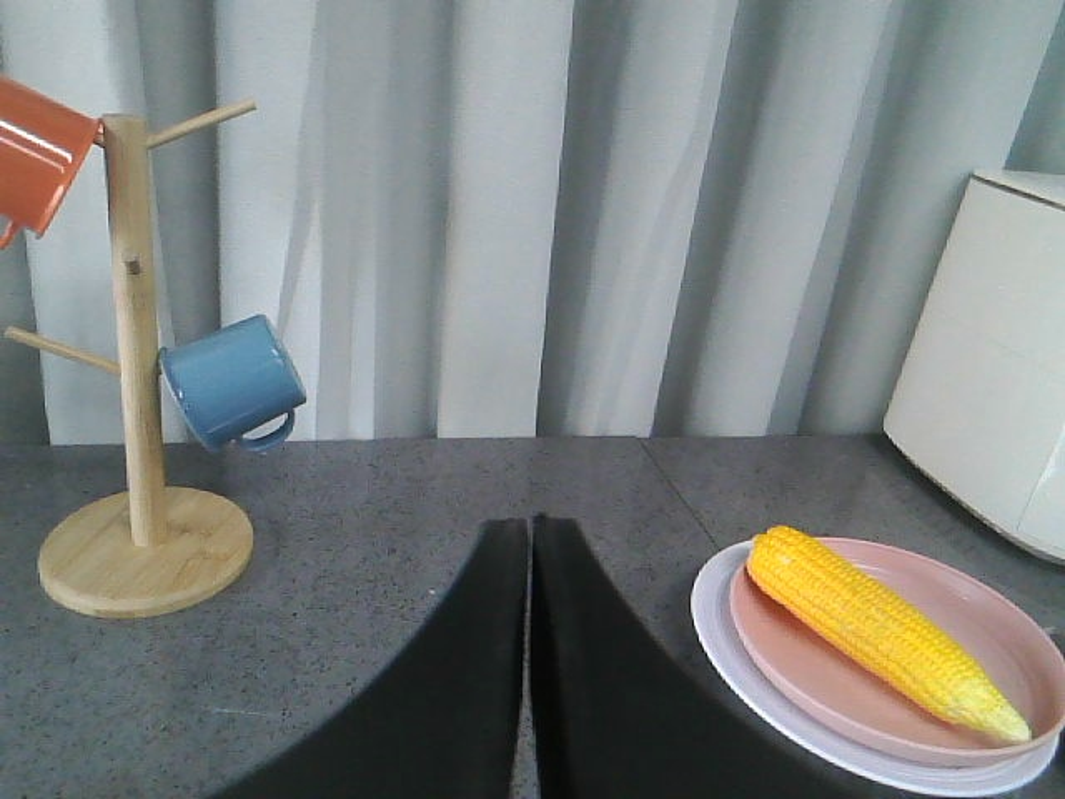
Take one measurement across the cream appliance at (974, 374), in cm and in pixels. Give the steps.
True size ≈ 30.9 cm
Edges: (974, 173), (974, 511)
Size in pixels = 511 − 173 = 338 px
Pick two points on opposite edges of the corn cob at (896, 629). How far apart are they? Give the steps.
True size ≈ 4.8 cm
Edges: (869, 670), (913, 606)
Size in pixels = √((913 − 869)² + (670 − 606)²) = 78 px
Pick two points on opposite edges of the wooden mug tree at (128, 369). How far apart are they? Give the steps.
True size ≈ 29.3 cm
Edges: (128, 616), (130, 115)
Size in pixels = √((130 − 128)² + (616 − 115)²) = 501 px
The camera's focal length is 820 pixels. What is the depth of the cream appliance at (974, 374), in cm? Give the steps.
Depth = focal length × true size / size in pixels = 820 × 30.9 / 338 = 75.0 cm
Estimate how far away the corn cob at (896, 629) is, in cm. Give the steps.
Depth = focal length × true size / size in pixels = 820 × 4.8 / 78 = 50.5 cm
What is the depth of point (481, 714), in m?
0.067
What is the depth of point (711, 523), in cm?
68.9
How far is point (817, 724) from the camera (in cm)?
46.7
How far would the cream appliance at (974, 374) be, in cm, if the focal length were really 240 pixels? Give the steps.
Depth = focal length × true size / size in pixels = 240 × 30.9 / 338 = 21.9 cm
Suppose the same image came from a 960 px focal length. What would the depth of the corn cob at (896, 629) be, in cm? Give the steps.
Depth = focal length × true size / size in pixels = 960 × 4.8 / 78 = 59.1 cm
